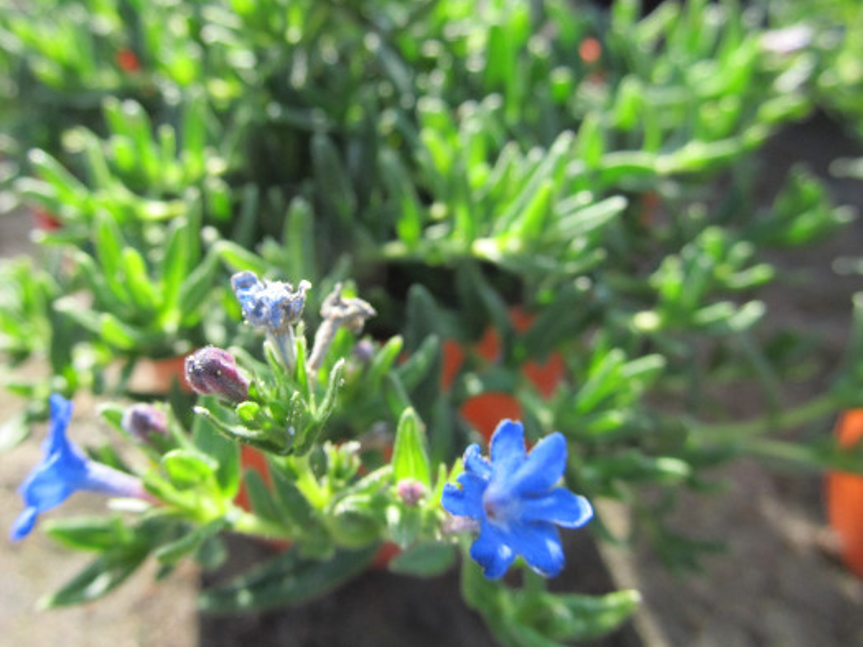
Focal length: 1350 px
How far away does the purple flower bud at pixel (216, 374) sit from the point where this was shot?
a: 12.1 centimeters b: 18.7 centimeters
a: 12.1 centimeters
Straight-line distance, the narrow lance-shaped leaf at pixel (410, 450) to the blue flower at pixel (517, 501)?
1.5 centimeters.
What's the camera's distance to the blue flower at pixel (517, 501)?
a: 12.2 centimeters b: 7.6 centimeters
a: 12.2 centimeters
